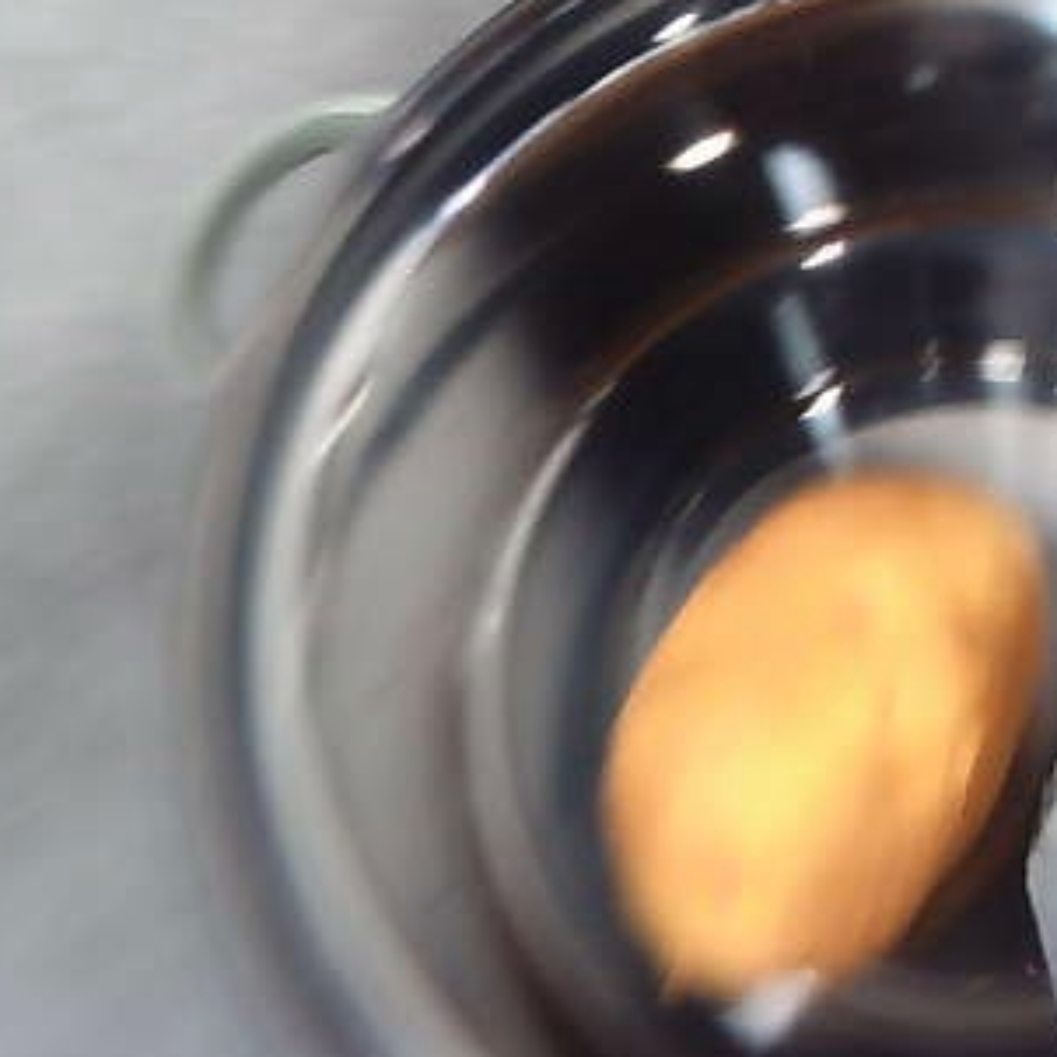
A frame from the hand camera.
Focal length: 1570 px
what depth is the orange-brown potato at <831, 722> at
That's 249 mm.
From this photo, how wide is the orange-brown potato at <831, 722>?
About 61 mm across.
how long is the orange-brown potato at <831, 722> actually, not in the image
I'd say 97 mm.
